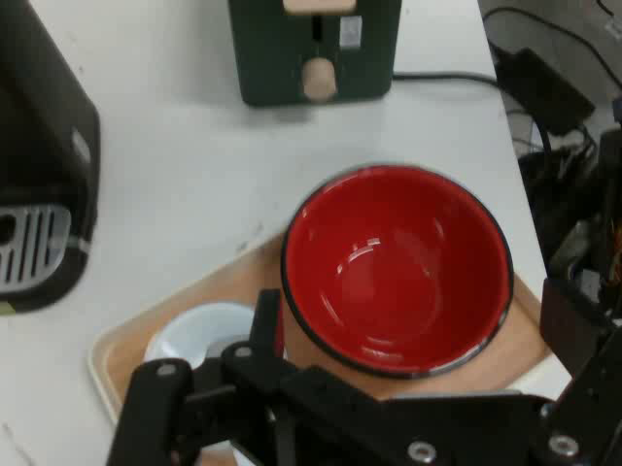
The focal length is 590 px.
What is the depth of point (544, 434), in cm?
9.7
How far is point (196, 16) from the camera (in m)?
0.58
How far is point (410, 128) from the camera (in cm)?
52.2
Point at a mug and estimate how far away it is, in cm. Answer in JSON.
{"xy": [198, 335], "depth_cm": 41.3}
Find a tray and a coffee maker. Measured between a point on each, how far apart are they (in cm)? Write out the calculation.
Tray: pixel (120, 349), depth ≈ 43.3 cm
Coffee maker: pixel (45, 175), depth ≈ 44.4 cm
Offset across the image ≈ 14.3 cm
Depth offset = 44.4 - 43.3 = 1.1 cm
Total distance = √(offset across the image² + depth offset²) = √(14.3² + 1.1²) = 14.3 cm
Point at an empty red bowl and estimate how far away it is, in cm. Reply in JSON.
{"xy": [396, 267], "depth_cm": 45.1}
